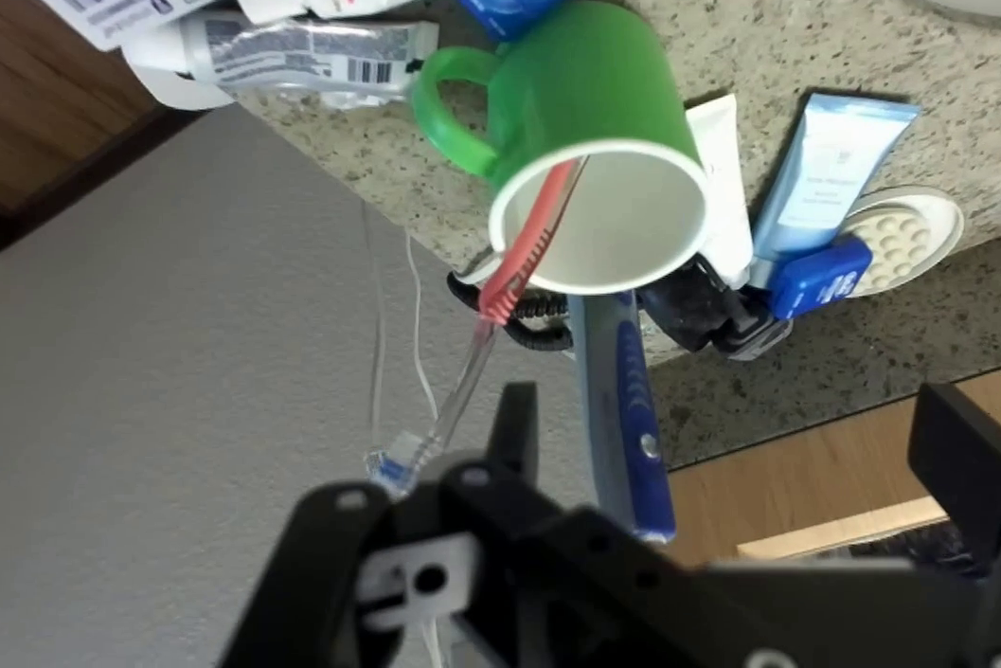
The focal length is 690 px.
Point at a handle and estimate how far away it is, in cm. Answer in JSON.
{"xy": [457, 63], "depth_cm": 23.0}
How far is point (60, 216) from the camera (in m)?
1.308
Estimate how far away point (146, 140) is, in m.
1.243
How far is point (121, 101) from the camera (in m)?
1.199
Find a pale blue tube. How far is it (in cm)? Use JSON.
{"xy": [853, 126], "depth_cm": 31.8}
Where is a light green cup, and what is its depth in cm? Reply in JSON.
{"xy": [580, 81], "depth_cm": 21.6}
